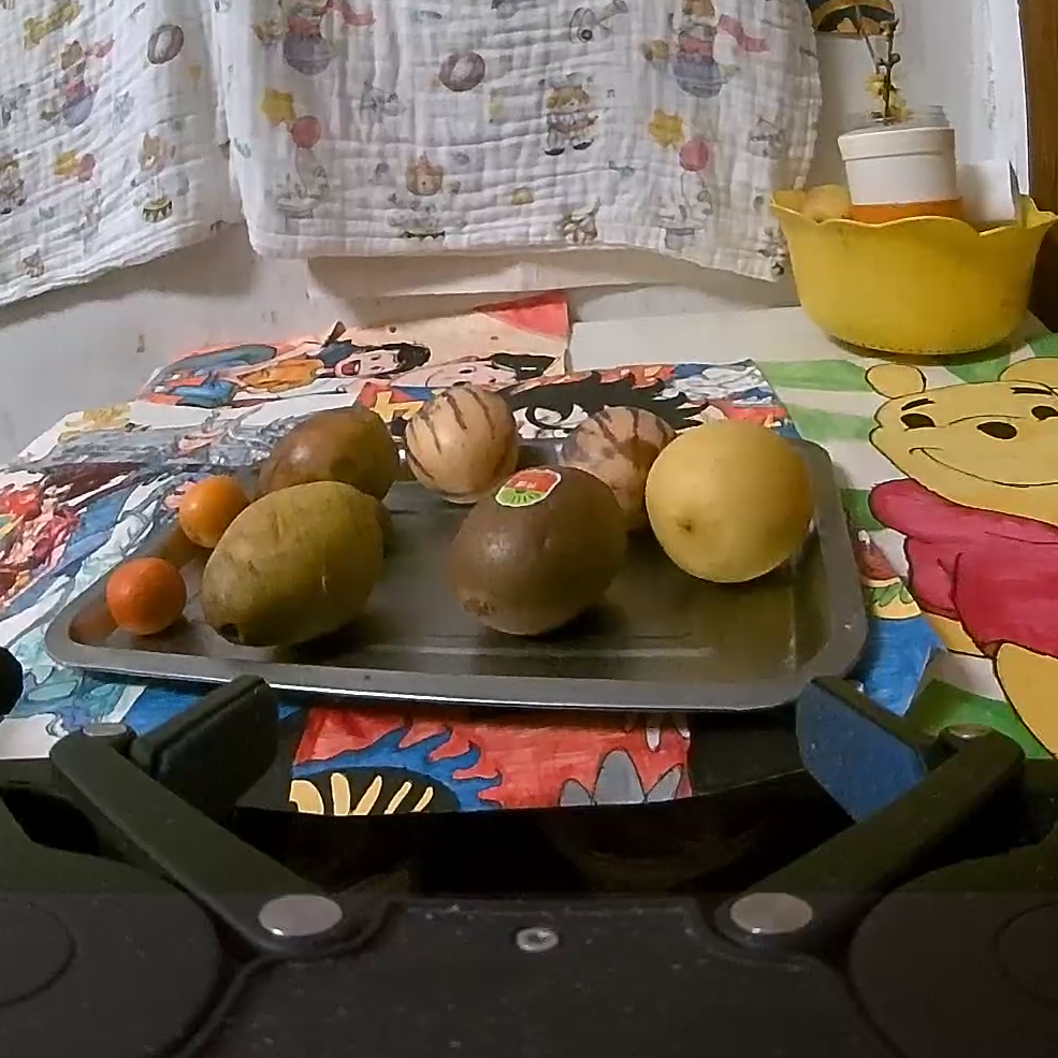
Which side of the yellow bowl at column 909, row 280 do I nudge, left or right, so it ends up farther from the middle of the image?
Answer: Left
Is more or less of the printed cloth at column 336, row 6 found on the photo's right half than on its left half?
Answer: Less
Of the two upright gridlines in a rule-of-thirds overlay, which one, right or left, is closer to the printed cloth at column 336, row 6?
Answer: Left
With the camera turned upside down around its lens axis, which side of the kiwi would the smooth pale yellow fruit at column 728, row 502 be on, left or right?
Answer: Left
